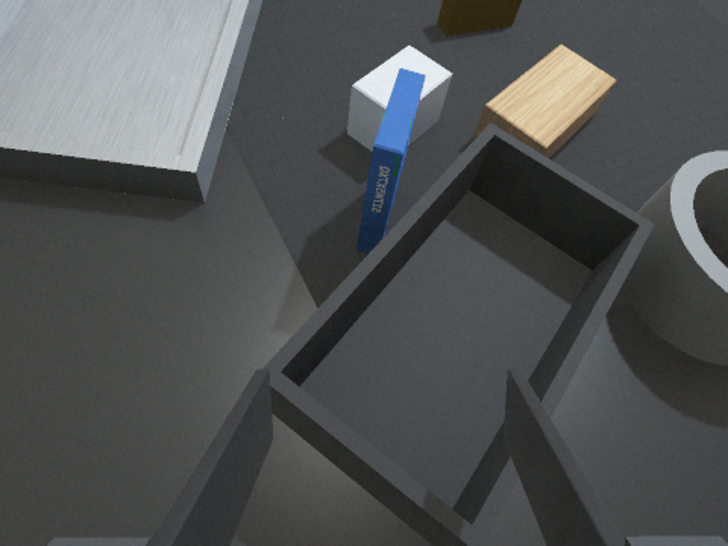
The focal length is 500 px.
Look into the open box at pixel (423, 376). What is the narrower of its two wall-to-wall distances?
8cm
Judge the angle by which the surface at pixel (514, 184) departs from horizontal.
90 degrees
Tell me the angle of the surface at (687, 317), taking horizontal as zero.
90 degrees
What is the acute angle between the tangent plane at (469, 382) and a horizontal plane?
0 degrees
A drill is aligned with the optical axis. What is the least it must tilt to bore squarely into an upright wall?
61 degrees
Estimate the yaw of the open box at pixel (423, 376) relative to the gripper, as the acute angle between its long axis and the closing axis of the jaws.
54 degrees
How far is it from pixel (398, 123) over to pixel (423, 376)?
11cm
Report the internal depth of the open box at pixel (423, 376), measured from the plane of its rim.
4cm
